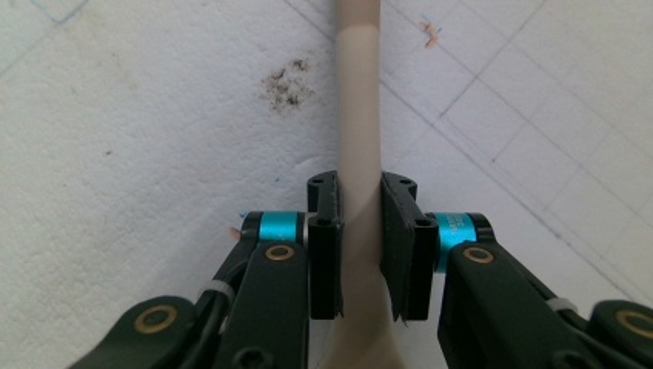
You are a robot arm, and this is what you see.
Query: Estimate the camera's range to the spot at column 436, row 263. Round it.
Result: ~3 in
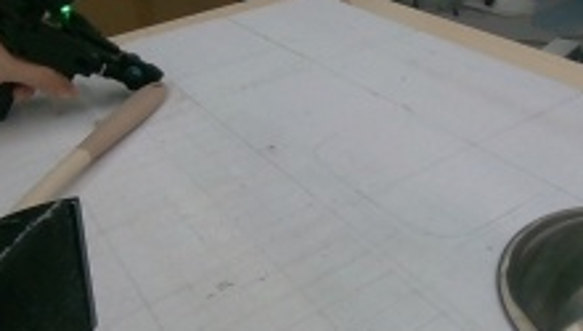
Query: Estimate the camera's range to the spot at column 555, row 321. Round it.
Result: ~10 in
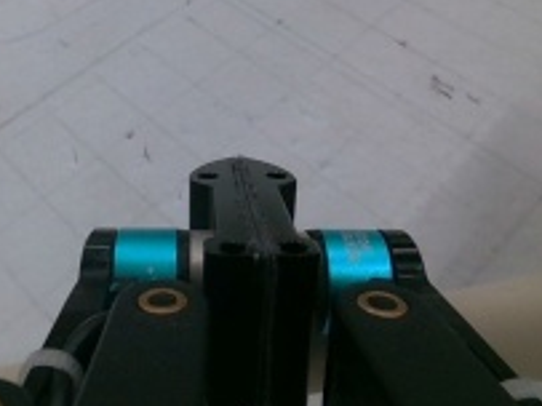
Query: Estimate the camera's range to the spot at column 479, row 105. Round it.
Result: ~7 in
